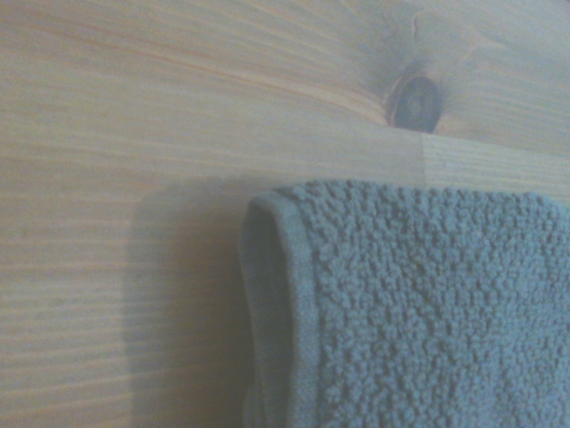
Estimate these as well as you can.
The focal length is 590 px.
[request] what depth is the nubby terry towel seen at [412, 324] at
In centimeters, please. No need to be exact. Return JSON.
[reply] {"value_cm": 15}
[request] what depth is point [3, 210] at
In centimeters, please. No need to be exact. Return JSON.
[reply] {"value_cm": 12}
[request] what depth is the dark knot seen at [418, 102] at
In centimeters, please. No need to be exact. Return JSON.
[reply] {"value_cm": 21}
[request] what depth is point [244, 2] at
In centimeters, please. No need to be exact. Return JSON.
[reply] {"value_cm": 17}
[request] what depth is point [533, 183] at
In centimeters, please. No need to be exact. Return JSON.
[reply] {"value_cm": 25}
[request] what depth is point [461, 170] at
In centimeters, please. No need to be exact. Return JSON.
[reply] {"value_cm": 22}
